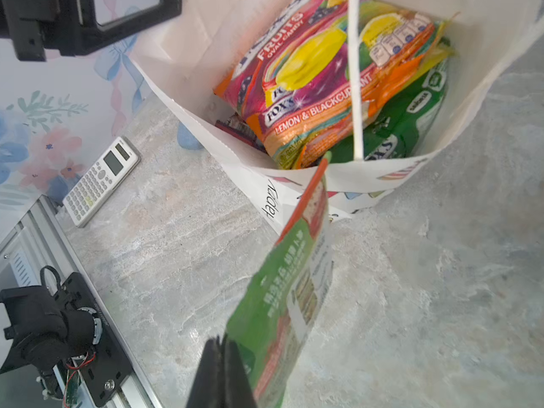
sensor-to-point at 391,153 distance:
245 millimeters
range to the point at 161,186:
475 millimeters
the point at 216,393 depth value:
64 millimeters
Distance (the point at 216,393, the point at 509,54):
182 millimeters
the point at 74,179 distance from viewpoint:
587 millimeters
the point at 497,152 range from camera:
378 millimeters
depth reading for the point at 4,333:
275 millimeters
